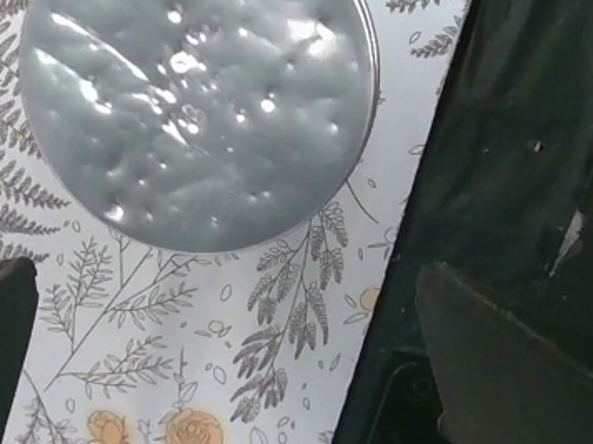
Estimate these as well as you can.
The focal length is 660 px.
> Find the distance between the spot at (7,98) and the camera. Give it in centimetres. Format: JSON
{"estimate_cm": 24.6}
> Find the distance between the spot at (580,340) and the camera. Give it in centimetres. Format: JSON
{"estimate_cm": 10.3}
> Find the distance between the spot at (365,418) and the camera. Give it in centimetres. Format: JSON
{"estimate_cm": 29.9}
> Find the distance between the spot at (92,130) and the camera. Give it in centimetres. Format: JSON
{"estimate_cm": 14.9}
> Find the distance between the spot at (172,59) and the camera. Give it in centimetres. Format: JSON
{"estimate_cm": 14.3}
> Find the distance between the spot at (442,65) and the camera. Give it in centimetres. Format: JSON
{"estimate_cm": 25.0}
